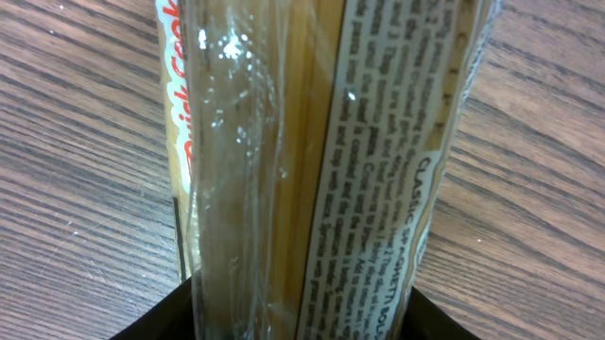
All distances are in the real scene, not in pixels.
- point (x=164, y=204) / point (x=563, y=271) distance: 14 cm
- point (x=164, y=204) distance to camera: 10 cm
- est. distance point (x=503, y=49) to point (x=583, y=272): 8 cm
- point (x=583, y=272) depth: 10 cm
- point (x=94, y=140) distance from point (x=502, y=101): 12 cm
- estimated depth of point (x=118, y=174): 10 cm
